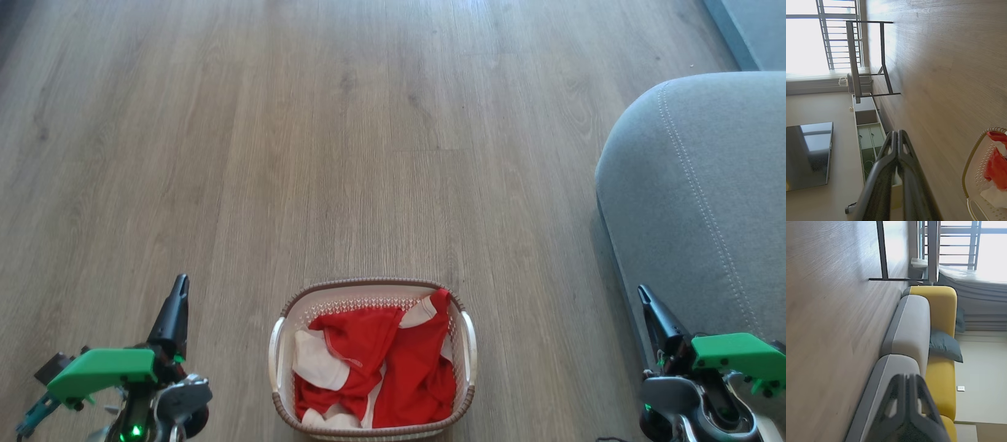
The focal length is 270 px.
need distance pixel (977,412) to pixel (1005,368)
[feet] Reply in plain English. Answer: My estimate is 3.0 feet.
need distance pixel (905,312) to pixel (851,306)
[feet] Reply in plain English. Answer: My estimate is 3.6 feet.
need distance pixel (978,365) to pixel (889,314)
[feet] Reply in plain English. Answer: My estimate is 5.1 feet.
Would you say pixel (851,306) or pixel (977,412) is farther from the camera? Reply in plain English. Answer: Pixel (977,412) is deeper.
